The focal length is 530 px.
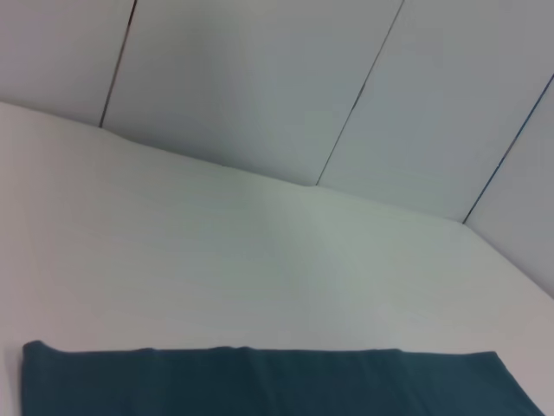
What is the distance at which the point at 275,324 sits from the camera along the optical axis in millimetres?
528

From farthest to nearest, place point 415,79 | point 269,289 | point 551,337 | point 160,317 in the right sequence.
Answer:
1. point 415,79
2. point 551,337
3. point 269,289
4. point 160,317

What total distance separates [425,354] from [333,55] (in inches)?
19.55

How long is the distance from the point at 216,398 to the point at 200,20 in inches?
21.84

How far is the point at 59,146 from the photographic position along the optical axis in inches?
27.34

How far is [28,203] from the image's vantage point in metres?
0.546

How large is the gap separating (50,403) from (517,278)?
2.814 feet

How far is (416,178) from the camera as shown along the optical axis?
3.443 feet

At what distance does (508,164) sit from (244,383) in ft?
2.825

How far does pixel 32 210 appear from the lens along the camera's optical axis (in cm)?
53.7

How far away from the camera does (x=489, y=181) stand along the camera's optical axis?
1116 mm

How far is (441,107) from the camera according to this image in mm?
981

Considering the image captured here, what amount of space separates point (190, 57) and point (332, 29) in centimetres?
23.1

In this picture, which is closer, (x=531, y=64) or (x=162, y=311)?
(x=162, y=311)

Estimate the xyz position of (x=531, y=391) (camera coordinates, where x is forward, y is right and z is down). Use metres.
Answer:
(0.622, 0.304, 0.210)

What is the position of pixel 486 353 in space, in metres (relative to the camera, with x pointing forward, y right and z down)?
(0.652, 0.264, 0.173)

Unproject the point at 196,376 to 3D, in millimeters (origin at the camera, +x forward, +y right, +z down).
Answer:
(420, -59, 131)

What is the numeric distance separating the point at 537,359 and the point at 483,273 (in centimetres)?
23.2

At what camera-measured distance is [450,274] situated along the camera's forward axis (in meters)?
0.853

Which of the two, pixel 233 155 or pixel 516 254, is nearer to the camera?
pixel 233 155

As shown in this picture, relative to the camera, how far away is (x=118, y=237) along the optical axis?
1.816 ft

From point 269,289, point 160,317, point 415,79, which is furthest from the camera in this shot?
point 415,79

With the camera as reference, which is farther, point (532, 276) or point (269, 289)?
point (532, 276)
